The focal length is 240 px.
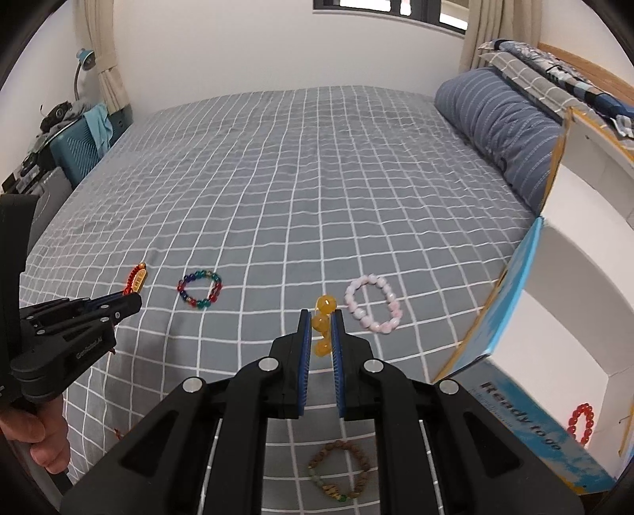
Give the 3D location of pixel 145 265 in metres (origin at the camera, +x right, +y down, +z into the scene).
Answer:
(-0.173, 0.007, 0.191)

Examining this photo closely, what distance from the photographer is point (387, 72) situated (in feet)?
2.71

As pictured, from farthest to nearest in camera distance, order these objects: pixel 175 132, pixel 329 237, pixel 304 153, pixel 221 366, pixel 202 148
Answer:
1. pixel 175 132
2. pixel 202 148
3. pixel 304 153
4. pixel 329 237
5. pixel 221 366

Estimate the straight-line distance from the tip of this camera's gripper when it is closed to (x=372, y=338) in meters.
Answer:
0.14

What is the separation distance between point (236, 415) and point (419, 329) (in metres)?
0.25

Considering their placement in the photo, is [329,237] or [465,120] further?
[465,120]

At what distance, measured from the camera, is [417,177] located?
19.86 inches

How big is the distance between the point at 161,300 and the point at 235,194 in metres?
0.26

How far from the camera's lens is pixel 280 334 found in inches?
10.02

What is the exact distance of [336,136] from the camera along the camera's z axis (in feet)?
2.13

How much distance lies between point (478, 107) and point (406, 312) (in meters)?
0.72

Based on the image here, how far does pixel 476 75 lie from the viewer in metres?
0.55

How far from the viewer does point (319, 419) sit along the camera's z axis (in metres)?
0.20

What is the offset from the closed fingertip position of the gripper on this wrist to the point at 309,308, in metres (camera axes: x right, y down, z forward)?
(-0.018, 0.021, 0.149)

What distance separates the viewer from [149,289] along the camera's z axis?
11.29 inches

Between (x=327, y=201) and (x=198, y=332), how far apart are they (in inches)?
11.92

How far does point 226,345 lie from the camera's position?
24.3 centimetres

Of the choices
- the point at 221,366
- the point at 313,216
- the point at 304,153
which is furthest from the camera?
the point at 304,153

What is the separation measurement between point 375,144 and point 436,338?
55.0 centimetres

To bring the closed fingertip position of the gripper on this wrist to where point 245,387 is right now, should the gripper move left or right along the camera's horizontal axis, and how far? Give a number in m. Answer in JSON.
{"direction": "left", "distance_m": 0.024}

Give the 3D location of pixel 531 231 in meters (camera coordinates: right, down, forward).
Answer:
(0.257, -0.033, 0.220)

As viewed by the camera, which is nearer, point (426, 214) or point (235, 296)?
point (235, 296)

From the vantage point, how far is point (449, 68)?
766 mm

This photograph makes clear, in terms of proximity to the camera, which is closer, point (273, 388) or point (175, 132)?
point (273, 388)

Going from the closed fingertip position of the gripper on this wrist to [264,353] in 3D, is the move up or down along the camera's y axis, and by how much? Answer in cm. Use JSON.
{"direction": "down", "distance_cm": 6.4}

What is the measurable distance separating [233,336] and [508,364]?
0.34 metres

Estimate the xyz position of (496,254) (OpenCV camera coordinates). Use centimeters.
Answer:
(28.7, -0.7, 33.3)
